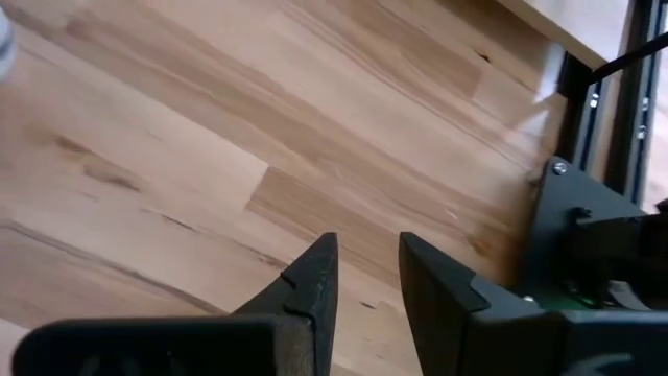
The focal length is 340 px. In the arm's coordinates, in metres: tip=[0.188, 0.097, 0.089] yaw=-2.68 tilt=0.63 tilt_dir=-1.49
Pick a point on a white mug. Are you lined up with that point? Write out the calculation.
White mug: at (7, 46)
Going straight down, the gripper lands at: (312, 255)
Error right in the picture ≈ -0.173 m
Error up in the picture ≈ 0.112 m
Picture right, in the arm's axes = (cos(yaw), sin(yaw)) = (cos(-2.68), sin(-2.68)) = (-0.895, -0.445)
Picture up, in the arm's axes = (-sin(yaw), cos(yaw)) = (0.445, -0.895)
Move = error right * picture right + error up * picture up = -0.173 * (-0.895, -0.445) + 0.112 * (0.445, -0.895) = (0.205, -0.023) m
New position = tip + move = (0.188, 0.097) + (0.205, -0.023) = (0.393, 0.074) m
Length of the move = sqrt(0.205^2 + (-0.023)^2) = 0.206 m
Lined up (within 0.02 m)? 0.206 >= 0.02, so no
